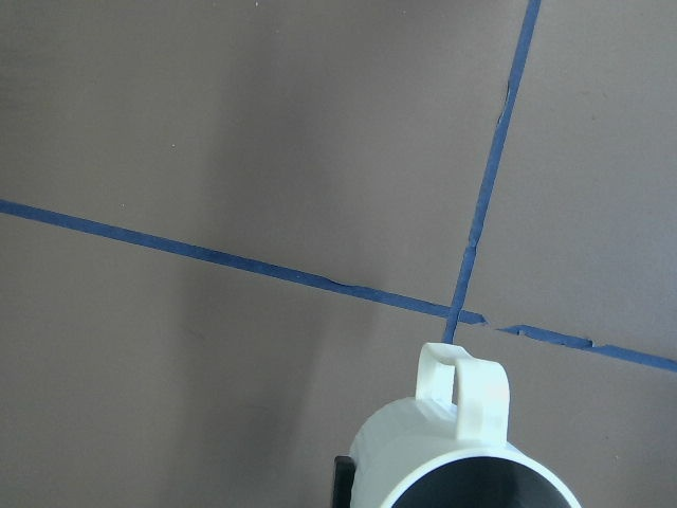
For this image, determine the depth of the point at <342, 20>. Measure in m.
=> 0.39
How far from the camera would you say the point at <78, 483> is? Measure in m.
=> 0.40
Tell me if the point at <291, 123> is nearer to the camera than 0.2 m. Reply YES or NO.
=> NO.
In this picture, how far from the camera is the point at <147, 361>? Measure in m.
=> 0.40
Calculate the distance from the point at <21, 86> to the point at <78, 483>. Measure in m.
=> 0.32
Straight-line distance, the point at <342, 20> to the point at <291, 123>? Measure in m.
=> 0.09
Report the depth value at the point at <21, 86>. Measure in m.
=> 0.38
